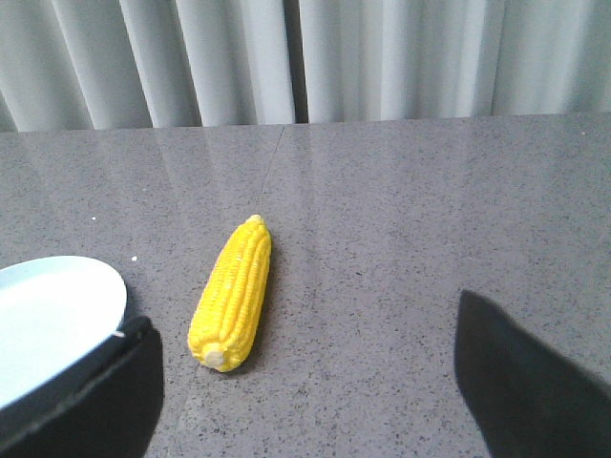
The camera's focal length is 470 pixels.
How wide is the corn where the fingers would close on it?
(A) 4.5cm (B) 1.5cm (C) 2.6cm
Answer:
(A) 4.5cm
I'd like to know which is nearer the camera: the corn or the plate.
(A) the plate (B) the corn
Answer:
(B) the corn
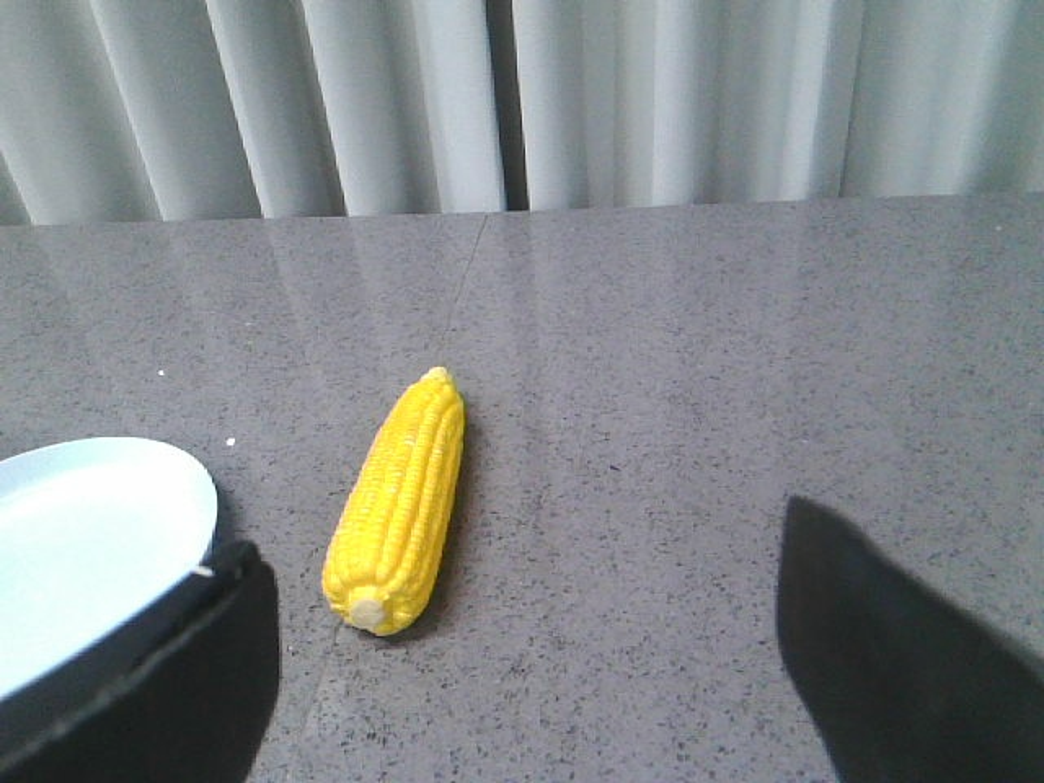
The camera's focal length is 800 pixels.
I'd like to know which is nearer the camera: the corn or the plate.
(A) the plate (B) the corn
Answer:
(B) the corn
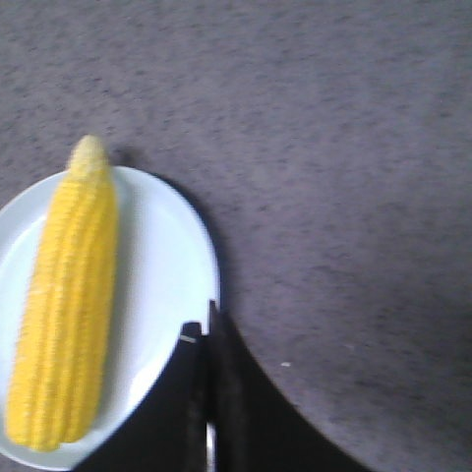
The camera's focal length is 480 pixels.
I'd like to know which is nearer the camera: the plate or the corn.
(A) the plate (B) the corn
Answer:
(B) the corn
